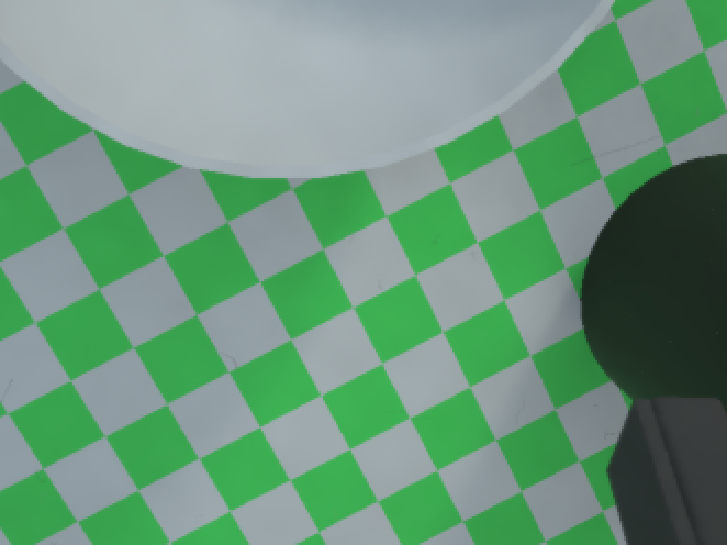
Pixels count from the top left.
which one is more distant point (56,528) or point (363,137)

Point (56,528).

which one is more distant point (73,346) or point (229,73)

Point (73,346).

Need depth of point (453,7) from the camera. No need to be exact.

About 11 inches.

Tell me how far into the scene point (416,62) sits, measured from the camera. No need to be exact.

About 11 inches.

